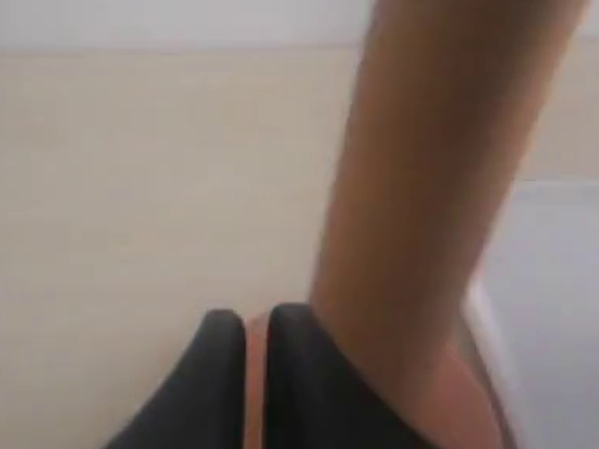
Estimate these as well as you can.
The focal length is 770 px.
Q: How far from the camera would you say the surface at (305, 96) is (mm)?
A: ~544 mm
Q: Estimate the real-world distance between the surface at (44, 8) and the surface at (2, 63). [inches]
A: ~2.2 in
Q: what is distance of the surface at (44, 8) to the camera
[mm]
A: ~518 mm
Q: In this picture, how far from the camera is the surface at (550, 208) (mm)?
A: ~465 mm
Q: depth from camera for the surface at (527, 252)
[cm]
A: ~43.6 cm
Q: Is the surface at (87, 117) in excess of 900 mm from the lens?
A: no
